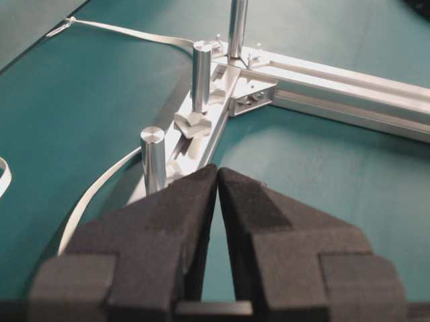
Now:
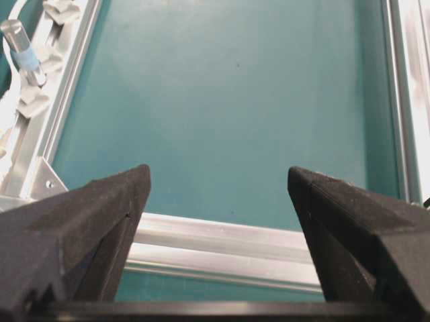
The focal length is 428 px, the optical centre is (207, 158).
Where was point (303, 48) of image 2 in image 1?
out of view
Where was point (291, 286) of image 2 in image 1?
out of view
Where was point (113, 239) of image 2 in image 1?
on the gripper
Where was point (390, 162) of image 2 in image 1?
out of view
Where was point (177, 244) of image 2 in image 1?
out of view
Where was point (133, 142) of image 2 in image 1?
out of view
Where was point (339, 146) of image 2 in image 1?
out of view
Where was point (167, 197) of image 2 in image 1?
out of view
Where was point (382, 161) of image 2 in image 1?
out of view
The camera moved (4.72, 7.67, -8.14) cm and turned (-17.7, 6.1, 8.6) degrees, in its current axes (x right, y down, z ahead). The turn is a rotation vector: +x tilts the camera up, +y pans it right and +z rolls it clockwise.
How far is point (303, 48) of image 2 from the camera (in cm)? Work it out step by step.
Match in image 1: out of view, so can't triangulate
Estimated depth ≈ 35.2 cm
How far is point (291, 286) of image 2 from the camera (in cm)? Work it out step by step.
Match in image 1: out of view, so can't triangulate
Estimated depth ≈ 25.3 cm
